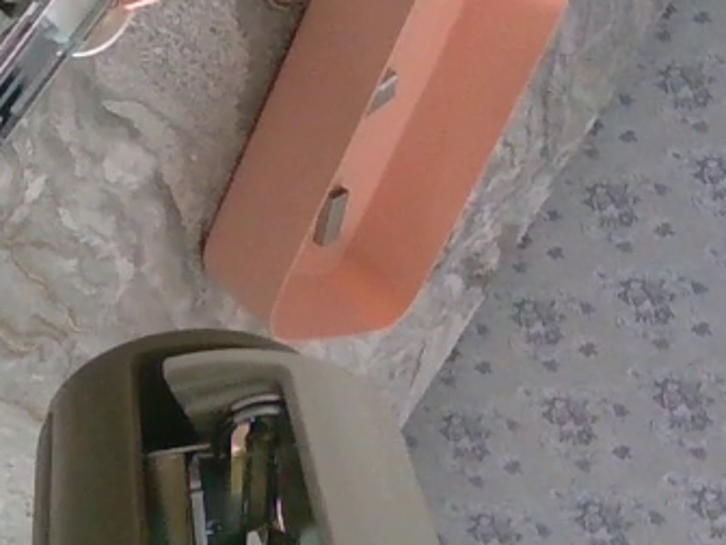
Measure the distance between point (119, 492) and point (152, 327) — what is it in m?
0.269

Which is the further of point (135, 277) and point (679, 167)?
point (679, 167)

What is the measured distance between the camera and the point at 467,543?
706mm

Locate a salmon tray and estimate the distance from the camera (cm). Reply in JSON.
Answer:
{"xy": [400, 107], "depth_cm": 40.4}

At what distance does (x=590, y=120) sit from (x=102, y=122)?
494 mm

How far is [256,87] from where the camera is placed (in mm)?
309

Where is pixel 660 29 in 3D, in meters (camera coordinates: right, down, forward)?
(0.252, -0.208, 0.763)

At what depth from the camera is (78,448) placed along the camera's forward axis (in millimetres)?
72

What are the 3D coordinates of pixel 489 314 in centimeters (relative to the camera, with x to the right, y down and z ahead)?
(10.6, 3.7, 74.3)

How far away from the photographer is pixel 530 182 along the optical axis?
62.5cm

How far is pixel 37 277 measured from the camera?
26.2cm

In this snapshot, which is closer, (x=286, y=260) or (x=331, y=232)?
(x=286, y=260)

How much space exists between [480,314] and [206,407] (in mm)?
680

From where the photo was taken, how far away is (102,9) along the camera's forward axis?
204mm

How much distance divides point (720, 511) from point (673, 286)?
0.175 meters

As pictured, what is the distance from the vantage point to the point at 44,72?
0.665 feet

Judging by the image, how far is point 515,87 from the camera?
39.8cm

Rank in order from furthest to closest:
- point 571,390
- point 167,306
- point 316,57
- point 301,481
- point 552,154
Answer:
point 571,390 > point 552,154 > point 167,306 > point 316,57 > point 301,481

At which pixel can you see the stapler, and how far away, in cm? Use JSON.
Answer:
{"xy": [96, 1], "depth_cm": 20.3}
